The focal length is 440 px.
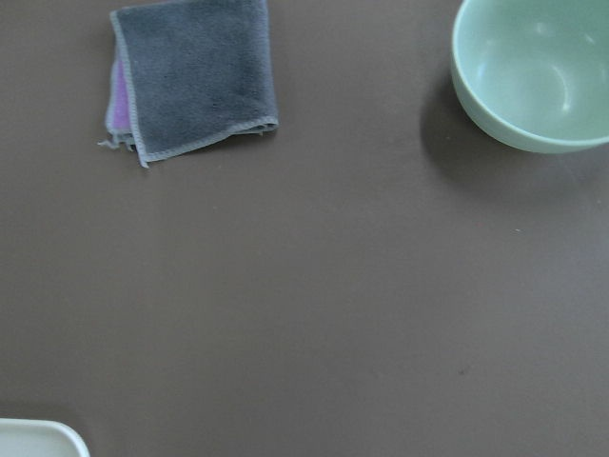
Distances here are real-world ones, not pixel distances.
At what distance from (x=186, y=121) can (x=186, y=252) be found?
98mm

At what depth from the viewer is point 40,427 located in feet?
0.94

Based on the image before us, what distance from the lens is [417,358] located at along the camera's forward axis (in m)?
0.29

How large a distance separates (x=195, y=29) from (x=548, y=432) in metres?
0.38

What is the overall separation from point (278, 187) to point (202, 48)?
5.06 inches

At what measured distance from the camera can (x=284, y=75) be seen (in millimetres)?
343

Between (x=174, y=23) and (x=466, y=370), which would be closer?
(x=466, y=370)

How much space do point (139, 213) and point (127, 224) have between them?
11mm

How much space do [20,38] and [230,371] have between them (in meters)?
0.33

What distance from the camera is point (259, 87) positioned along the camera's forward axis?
1.071 ft

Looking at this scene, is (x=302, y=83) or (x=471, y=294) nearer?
(x=471, y=294)

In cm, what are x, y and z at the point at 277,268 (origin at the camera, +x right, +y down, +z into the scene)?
(-2.0, 2.9, 30.8)

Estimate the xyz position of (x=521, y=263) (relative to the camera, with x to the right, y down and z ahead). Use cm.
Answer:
(14.5, 2.4, 29.6)

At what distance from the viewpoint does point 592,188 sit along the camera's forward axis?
11.97 inches

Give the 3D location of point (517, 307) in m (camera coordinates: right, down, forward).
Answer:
(0.139, 0.053, 0.290)

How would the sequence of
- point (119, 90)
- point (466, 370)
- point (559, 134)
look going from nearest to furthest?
point (466, 370)
point (559, 134)
point (119, 90)

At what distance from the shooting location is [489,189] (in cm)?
30.9

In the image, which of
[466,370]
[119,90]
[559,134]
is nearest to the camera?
[466,370]

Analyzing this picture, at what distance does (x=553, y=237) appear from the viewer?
0.979 ft

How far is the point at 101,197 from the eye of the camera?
13.00 inches

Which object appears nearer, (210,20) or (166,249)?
(166,249)

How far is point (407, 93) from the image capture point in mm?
331

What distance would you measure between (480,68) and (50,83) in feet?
1.11
